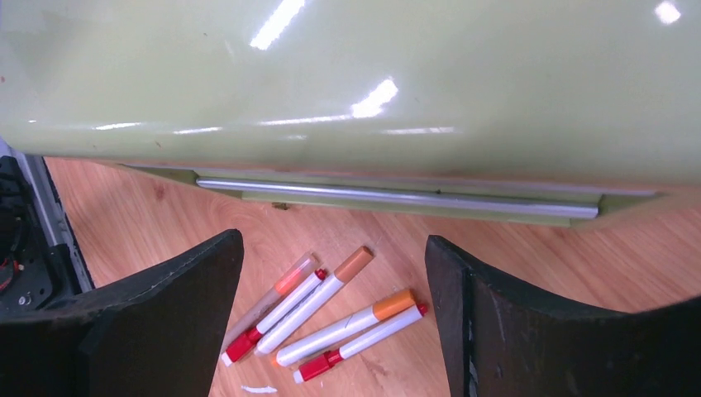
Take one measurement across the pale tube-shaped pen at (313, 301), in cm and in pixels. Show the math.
Physical span: about 12.4 cm
Endpoints: (256, 354), (369, 250)
Span in pixels = sqrt((369 - 256)^2 + (354 - 250)^2) = 154 px
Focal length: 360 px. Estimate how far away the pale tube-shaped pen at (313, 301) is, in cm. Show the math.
Distance from the camera = focal length * physical span / span in pixels = 360 * 12.4 / 154 = 29.0 cm
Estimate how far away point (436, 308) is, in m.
0.13
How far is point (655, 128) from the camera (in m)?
0.08
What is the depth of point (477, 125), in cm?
8.9
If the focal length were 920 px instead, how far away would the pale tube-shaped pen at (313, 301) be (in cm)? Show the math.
Distance from the camera = focal length * physical span / span in pixels = 920 * 12.4 / 154 = 74.1 cm
